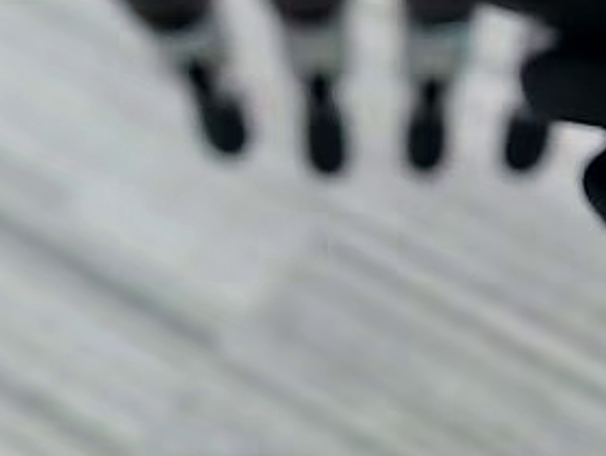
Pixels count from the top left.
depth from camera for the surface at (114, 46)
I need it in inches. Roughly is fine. 22 inches.
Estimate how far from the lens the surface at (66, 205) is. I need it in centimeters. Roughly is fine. 43 centimeters.
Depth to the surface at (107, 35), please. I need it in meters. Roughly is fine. 0.55 meters.
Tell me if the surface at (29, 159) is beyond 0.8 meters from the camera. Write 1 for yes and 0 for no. 0
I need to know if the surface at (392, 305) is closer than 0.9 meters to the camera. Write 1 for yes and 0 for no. 1
